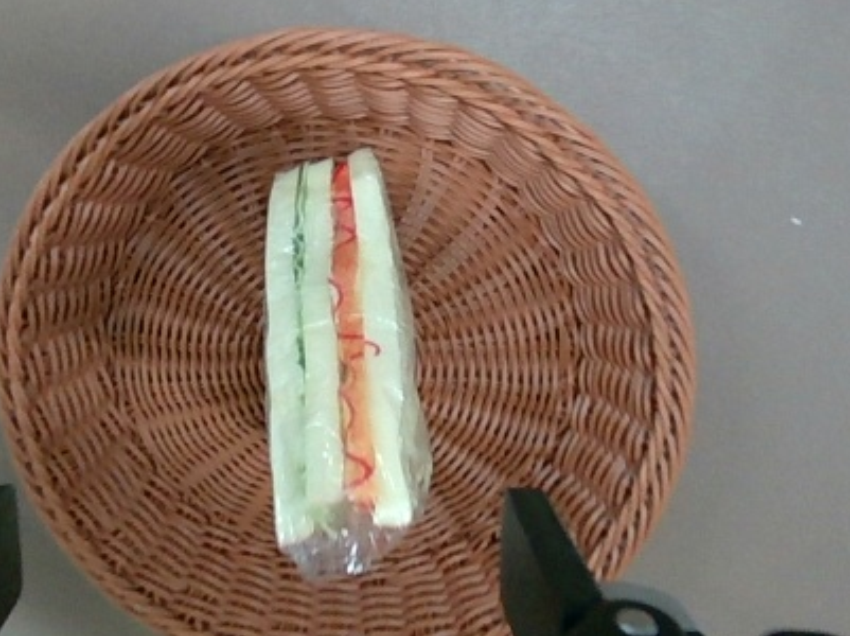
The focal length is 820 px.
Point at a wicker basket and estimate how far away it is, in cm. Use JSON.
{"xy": [121, 352], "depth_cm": 39.1}
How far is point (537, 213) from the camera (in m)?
0.35
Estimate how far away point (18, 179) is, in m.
0.39
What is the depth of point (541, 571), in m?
0.12
